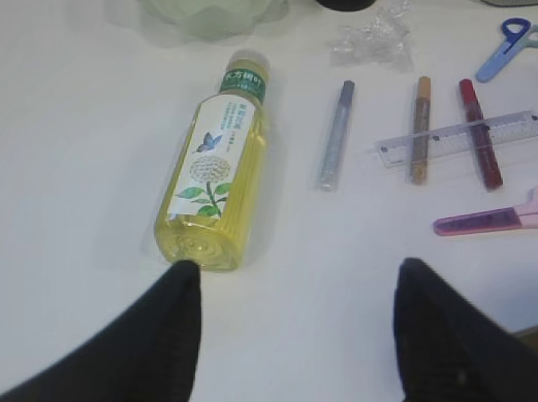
Poking the bottle located at (x=207, y=210) so it drifts away from the pink scissors: left or right side, as the camera sees it?
right
From the camera's view, which side of the gripper, right or left, is the same side the pink scissors is on?
right
